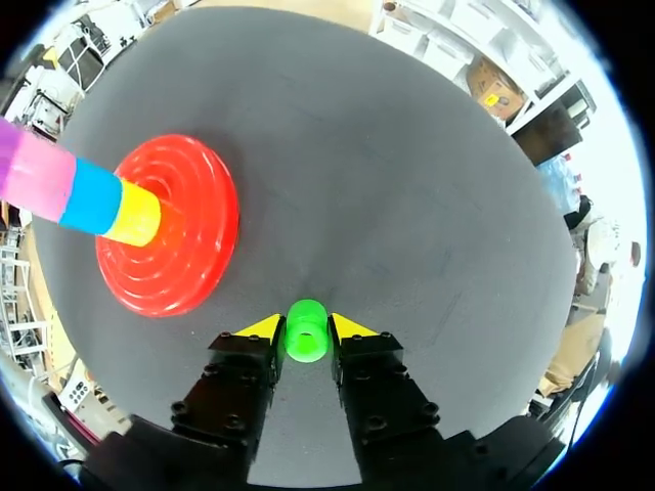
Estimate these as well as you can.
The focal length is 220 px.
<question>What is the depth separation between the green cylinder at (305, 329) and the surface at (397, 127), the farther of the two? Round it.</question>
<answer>4 inches.</answer>
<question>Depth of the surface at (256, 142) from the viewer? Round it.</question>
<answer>7 inches.</answer>
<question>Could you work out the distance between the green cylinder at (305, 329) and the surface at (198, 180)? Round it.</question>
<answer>5 inches.</answer>
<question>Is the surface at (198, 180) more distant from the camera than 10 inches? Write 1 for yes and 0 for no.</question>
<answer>0</answer>
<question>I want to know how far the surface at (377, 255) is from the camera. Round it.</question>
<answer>7 inches.</answer>
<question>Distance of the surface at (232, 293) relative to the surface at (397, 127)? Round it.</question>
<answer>8 inches.</answer>
